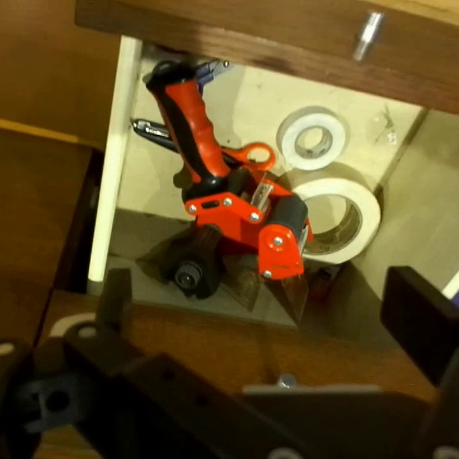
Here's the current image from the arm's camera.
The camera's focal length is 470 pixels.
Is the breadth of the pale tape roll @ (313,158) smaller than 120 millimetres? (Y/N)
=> Y
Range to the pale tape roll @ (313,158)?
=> I'd say 463 millimetres.
